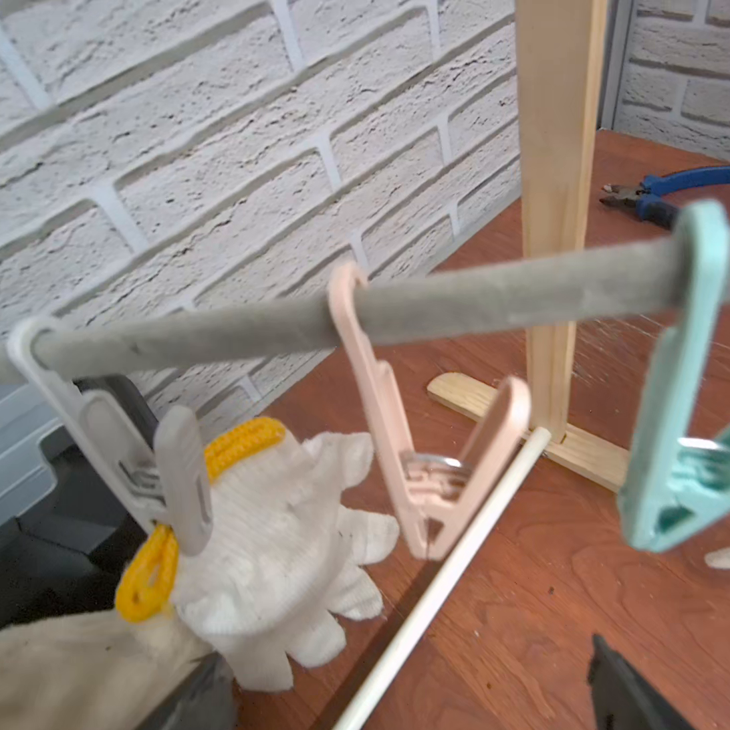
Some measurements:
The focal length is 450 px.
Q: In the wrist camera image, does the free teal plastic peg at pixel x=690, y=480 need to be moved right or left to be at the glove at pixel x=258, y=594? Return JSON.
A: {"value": "left"}
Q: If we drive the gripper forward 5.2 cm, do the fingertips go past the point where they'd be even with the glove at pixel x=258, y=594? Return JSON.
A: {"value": false}
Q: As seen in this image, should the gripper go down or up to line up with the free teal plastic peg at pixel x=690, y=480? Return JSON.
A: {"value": "up"}
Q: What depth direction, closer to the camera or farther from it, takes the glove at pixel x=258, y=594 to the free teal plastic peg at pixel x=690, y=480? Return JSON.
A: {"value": "closer"}
